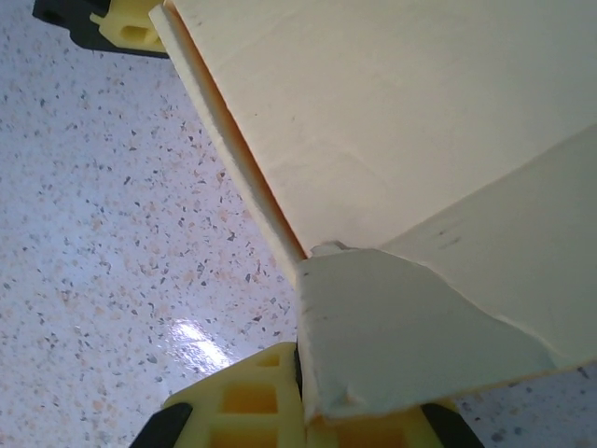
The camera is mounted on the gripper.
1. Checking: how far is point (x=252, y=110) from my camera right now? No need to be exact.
10 cm
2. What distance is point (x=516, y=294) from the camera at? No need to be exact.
7 cm
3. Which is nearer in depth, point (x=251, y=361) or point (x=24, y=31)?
point (x=251, y=361)
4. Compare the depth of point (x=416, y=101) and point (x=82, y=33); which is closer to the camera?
point (x=416, y=101)
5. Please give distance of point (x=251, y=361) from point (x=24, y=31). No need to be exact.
23 cm
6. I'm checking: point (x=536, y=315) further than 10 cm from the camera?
no
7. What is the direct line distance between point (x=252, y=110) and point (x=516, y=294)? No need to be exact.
8 cm
